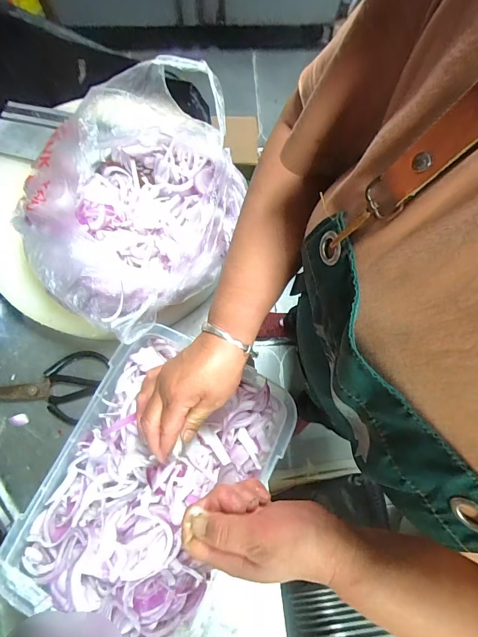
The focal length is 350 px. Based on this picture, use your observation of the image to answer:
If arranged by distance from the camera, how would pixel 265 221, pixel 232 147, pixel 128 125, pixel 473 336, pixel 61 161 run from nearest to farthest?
pixel 473 336, pixel 265 221, pixel 61 161, pixel 128 125, pixel 232 147

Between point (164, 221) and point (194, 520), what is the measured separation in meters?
0.406

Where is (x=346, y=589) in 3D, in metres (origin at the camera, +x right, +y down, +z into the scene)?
(0.079, 0.200, 0.259)

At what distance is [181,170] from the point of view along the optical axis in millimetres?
519

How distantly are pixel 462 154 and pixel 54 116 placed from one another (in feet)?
2.186

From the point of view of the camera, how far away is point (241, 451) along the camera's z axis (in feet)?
1.436

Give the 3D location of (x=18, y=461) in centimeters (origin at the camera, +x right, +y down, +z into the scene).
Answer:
(-33.8, 22.1, 53.7)

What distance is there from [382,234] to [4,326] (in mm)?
606

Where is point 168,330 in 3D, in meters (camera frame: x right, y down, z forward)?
(-0.093, 0.015, 0.460)

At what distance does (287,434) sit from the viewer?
0.436 meters

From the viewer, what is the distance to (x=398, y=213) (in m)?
0.190

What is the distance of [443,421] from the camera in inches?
7.67

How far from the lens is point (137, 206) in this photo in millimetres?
523

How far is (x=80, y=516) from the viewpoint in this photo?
1.348ft

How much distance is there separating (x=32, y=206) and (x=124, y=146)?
0.564ft

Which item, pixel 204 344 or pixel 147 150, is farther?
pixel 147 150

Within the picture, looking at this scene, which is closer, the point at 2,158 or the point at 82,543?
the point at 82,543

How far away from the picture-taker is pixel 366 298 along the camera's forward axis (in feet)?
0.725

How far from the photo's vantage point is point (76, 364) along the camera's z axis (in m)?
0.565

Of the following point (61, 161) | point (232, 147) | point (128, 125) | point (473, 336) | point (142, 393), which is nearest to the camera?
point (473, 336)

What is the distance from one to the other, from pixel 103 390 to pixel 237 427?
177 mm

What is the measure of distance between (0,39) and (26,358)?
728 millimetres
